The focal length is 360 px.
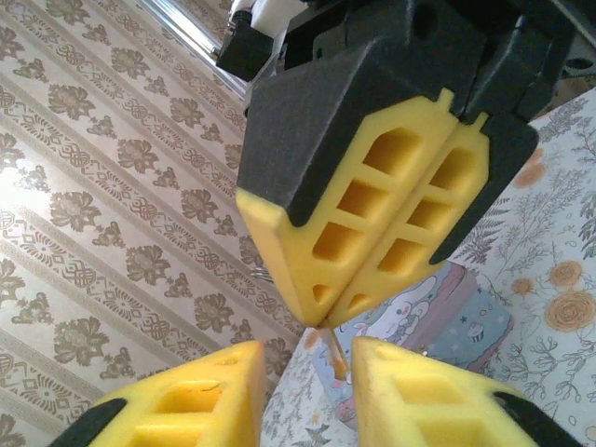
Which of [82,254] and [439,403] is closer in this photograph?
[439,403]

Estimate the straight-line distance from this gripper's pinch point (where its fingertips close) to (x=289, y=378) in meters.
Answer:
0.55

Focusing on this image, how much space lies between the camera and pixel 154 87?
69.2 cm

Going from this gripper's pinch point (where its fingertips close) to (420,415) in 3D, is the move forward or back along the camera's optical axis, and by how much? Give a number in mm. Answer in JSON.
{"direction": "back", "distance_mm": 36}

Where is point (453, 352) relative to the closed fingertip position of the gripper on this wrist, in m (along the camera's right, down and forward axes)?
(0.132, 0.079, 0.225)

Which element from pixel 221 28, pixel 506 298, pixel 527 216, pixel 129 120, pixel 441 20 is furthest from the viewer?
pixel 221 28

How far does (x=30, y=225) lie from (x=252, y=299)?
1.185ft

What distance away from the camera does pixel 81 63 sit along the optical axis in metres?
0.63

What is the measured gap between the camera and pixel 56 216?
54.2 cm

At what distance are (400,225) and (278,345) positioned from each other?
61.3cm

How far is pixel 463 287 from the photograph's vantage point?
31.2cm

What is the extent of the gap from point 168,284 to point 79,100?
348mm

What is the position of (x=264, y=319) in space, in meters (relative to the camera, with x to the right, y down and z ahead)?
(-0.067, 0.173, 0.657)

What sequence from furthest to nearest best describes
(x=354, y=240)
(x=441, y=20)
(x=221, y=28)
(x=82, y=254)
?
(x=221, y=28) > (x=82, y=254) > (x=354, y=240) > (x=441, y=20)

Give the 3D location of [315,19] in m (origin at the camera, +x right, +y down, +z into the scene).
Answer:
(0.004, -0.055, 0.096)

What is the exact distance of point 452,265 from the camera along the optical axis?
13.18 inches

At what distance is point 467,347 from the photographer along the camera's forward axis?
1.054 feet

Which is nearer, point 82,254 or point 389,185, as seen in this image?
point 389,185

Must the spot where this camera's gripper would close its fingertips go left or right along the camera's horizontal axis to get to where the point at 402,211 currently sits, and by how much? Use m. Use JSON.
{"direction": "right", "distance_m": 0.021}

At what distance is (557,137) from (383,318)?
1.109 ft

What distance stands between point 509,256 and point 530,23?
378 mm

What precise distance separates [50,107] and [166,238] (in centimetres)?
28.0

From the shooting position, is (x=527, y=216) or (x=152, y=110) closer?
(x=527, y=216)

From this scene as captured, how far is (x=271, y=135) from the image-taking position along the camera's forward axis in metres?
0.09

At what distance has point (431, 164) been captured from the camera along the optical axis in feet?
0.26

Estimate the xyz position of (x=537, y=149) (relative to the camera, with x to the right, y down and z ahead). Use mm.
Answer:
(315, -99, 478)

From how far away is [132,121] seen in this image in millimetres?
649
